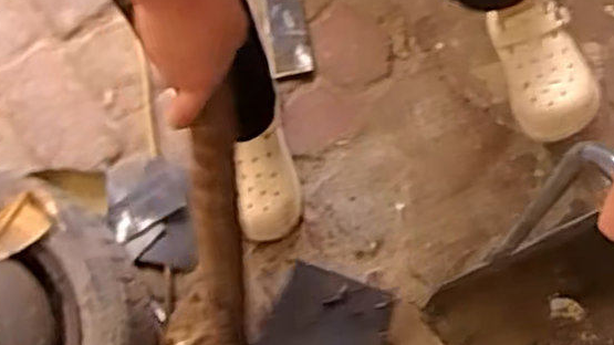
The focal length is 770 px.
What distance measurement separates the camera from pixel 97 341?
0.85 metres

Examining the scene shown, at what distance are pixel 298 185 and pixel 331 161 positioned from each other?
0.176ft

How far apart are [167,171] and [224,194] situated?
1.168 feet

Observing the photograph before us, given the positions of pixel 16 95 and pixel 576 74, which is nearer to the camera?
pixel 576 74

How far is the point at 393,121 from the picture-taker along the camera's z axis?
1.02 meters

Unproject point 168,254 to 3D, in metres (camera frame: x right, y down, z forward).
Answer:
(-0.169, 0.104, 0.987)

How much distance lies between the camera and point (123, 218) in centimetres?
100.8

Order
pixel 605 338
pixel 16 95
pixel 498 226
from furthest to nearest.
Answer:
pixel 16 95, pixel 498 226, pixel 605 338

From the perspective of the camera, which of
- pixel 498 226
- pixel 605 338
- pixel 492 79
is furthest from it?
pixel 492 79

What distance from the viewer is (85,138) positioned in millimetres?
1072

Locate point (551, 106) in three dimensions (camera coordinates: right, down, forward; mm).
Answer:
(293, -79, 892)

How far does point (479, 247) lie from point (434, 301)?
8.7cm

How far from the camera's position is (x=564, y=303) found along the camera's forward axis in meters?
0.86

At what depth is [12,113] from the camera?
1.12 m

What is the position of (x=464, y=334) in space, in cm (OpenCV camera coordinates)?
(18.7, 19.3, 88.8)

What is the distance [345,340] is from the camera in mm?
916

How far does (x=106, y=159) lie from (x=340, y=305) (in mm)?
368

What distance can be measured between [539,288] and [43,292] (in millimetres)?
567

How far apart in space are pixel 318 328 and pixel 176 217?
23.3cm

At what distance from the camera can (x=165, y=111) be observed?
107.9 cm

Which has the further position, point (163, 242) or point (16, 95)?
point (16, 95)

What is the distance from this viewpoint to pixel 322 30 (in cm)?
109.4

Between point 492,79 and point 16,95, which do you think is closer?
point 492,79
